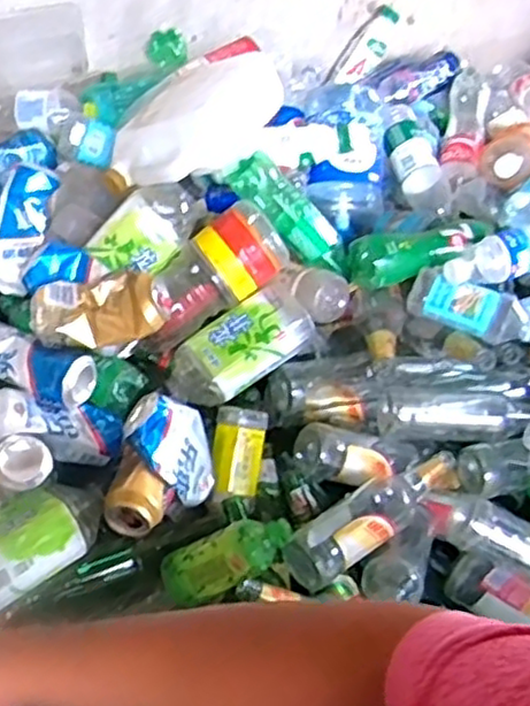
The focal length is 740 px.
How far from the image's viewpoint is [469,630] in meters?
0.367

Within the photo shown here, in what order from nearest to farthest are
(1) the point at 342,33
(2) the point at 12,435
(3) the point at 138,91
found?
(2) the point at 12,435
(3) the point at 138,91
(1) the point at 342,33

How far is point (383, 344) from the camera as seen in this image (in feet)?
3.201

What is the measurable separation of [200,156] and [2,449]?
424 mm

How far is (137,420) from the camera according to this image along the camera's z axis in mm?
830

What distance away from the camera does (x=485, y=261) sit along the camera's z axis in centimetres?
98.8

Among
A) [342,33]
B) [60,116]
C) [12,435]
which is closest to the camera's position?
[12,435]

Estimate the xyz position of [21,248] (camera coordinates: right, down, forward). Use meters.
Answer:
(-0.306, -0.129, 0.923)

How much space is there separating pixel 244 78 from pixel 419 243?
0.310 meters

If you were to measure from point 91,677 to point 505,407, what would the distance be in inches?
27.52

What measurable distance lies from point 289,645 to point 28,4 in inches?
42.37

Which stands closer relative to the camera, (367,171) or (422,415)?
(422,415)

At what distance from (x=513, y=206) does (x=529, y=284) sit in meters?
0.119

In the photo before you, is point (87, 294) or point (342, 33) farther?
point (342, 33)

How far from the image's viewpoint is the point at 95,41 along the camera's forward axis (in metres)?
1.211

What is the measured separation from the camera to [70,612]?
0.859 metres

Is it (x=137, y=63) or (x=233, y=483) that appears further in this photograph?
(x=137, y=63)

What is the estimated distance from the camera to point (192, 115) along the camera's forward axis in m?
0.924

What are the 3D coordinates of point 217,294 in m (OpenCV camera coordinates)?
(-0.060, -0.071, 0.929)

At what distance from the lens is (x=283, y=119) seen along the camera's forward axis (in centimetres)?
114.0

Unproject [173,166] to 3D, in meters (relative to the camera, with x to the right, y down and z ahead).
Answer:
(-0.113, -0.225, 0.912)

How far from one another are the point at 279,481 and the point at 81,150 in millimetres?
517

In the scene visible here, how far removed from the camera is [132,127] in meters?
0.981
